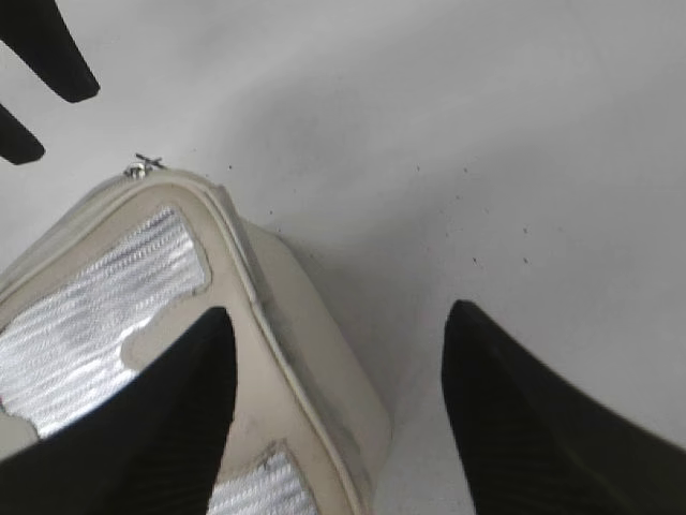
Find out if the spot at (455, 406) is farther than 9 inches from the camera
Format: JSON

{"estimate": false}

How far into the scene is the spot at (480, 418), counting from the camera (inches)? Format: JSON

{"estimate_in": 3.8}

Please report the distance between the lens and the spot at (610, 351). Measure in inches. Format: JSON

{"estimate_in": 12.2}

